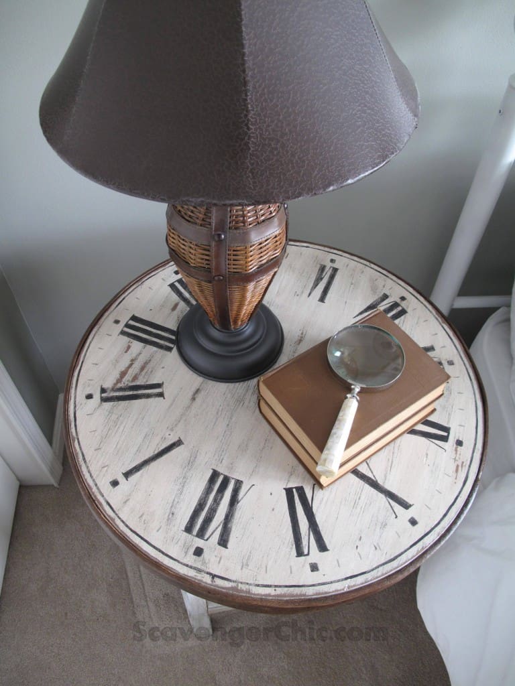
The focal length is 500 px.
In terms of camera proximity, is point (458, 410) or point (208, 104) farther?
point (458, 410)

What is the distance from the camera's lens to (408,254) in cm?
103

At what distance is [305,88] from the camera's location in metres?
0.34

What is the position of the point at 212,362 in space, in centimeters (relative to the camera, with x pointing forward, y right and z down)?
(68, -6, 3)

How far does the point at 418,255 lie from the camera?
104 cm

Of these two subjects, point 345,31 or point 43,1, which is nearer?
point 345,31

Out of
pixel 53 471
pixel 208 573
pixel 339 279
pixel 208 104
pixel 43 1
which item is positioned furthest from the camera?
pixel 53 471

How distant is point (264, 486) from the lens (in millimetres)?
581

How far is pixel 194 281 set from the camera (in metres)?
0.57

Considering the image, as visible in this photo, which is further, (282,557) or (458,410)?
(458,410)

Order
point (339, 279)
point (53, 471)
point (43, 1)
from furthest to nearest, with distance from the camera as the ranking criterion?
1. point (53, 471)
2. point (339, 279)
3. point (43, 1)

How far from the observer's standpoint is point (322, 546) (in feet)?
1.76

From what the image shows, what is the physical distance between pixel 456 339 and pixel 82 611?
846mm

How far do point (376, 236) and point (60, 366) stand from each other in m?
0.75

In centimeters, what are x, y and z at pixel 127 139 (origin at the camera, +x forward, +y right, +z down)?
(34, -9, -14)

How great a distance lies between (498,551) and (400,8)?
0.73 meters

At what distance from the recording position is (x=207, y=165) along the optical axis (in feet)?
1.11

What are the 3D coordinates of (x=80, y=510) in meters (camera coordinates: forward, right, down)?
(1.08, -0.38, 0.36)

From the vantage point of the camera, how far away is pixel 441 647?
0.69 metres

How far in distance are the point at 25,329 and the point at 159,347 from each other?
445 millimetres

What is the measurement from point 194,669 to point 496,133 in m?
1.01

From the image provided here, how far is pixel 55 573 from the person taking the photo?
3.27 feet

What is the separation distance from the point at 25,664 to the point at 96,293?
2.30 ft
